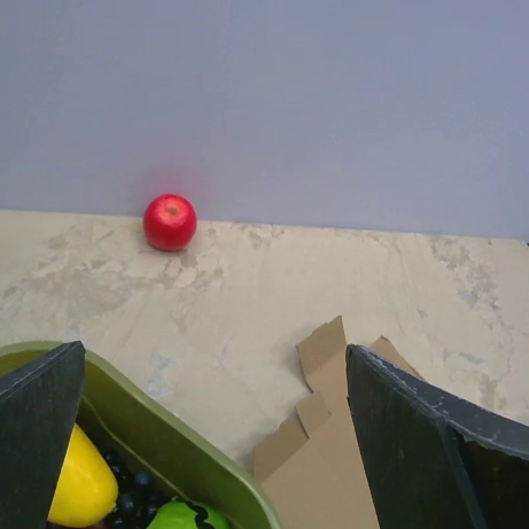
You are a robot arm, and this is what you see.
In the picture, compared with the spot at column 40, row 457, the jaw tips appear higher.
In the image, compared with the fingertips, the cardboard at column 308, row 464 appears lower.
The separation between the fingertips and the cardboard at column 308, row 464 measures 41 centimeters.
